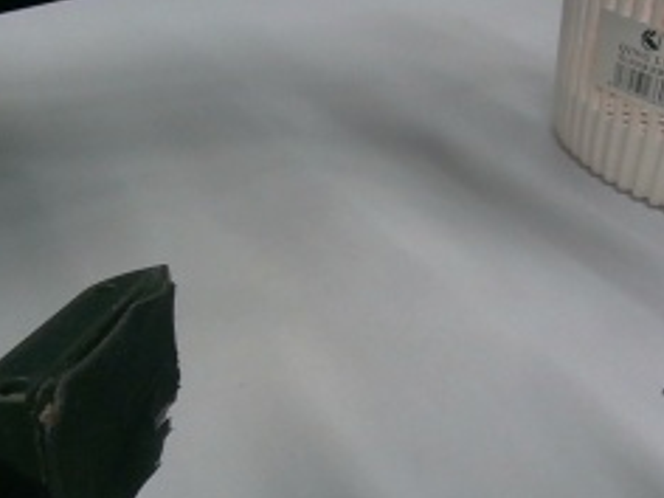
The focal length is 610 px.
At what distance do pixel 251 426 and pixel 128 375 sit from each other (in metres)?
0.113

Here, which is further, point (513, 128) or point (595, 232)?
point (513, 128)

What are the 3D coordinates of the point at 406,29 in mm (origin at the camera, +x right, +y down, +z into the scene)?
(51, -149, 418)

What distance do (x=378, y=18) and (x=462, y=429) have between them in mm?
341

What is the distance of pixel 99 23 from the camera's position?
475 millimetres

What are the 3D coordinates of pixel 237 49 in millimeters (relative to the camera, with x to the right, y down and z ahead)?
(-62, -133, 415)

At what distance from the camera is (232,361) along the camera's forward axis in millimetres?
207

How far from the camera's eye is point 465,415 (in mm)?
182

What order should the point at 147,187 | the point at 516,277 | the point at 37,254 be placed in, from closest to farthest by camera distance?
the point at 516,277 → the point at 37,254 → the point at 147,187

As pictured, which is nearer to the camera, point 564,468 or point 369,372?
point 564,468

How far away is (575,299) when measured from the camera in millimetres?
213

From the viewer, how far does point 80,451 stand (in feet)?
0.227

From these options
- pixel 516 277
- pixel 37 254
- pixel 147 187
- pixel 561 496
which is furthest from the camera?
pixel 147 187

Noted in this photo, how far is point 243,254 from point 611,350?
5.60 inches

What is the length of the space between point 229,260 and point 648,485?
16.6cm

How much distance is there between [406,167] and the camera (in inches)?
11.38

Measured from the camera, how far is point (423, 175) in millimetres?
282

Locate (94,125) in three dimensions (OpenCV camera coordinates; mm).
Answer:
(-132, -69, 350)

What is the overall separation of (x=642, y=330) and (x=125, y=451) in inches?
6.98

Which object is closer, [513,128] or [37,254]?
[37,254]

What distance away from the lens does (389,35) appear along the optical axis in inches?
16.31

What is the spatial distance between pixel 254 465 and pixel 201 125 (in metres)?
0.214

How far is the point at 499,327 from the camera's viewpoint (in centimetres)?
20.7
